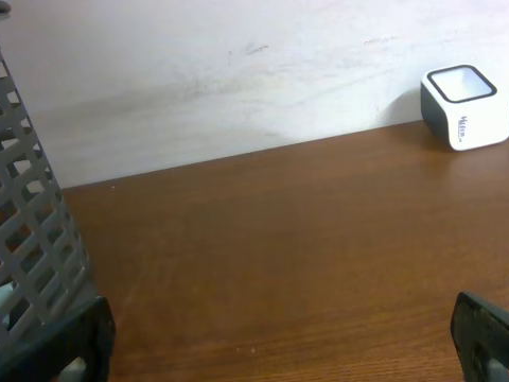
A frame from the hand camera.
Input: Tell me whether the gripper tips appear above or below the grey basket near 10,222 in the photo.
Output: below
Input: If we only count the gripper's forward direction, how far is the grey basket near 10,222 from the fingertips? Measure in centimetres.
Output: roughly 14.6 centimetres
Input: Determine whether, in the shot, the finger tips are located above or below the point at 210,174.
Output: below
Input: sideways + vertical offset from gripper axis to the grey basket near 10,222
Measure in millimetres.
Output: 204 millimetres left and 60 millimetres down
